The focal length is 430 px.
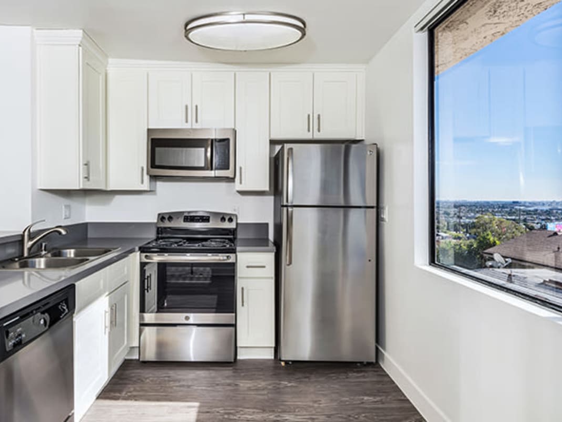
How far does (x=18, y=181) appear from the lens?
280 centimetres

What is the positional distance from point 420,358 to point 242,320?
53.0 inches

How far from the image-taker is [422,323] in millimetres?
2514

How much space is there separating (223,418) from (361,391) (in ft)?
3.06

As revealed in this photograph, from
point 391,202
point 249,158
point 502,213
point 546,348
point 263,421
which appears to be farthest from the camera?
point 249,158

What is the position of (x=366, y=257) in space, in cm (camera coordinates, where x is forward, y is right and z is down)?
(318, 63, 34)

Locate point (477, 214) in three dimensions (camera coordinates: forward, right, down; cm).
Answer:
(206, 93, 2)

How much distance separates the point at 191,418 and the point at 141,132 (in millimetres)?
2232

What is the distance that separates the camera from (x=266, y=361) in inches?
130

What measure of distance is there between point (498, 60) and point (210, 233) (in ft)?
8.62

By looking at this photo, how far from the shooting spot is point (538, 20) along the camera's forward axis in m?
1.61

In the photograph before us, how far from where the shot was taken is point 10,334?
149 centimetres

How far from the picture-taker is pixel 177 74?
3.54 m

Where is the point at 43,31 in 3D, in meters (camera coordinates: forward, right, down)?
(2.88, -1.61, -1.22)

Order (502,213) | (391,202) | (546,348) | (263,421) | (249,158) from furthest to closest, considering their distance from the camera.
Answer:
1. (249,158)
2. (391,202)
3. (263,421)
4. (502,213)
5. (546,348)

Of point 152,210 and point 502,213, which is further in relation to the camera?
point 152,210

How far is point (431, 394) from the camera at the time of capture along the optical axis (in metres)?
2.40

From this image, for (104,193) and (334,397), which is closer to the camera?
(334,397)

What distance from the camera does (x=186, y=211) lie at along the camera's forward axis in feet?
12.5

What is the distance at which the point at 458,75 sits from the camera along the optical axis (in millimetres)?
2257

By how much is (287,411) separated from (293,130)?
2155 millimetres

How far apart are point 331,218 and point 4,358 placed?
2206 millimetres
